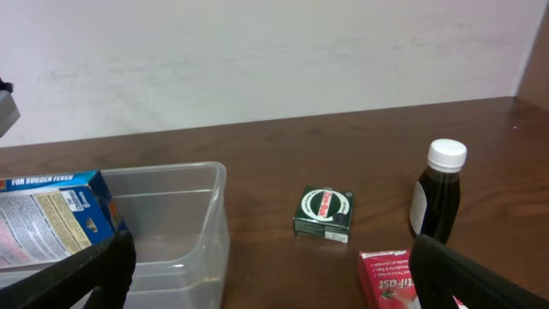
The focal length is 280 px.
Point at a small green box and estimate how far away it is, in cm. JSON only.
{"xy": [324, 209], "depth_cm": 32.1}
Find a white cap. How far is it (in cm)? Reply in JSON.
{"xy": [447, 155], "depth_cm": 24.7}
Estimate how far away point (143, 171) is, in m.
0.292
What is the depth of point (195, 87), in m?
0.568
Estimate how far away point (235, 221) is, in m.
0.352
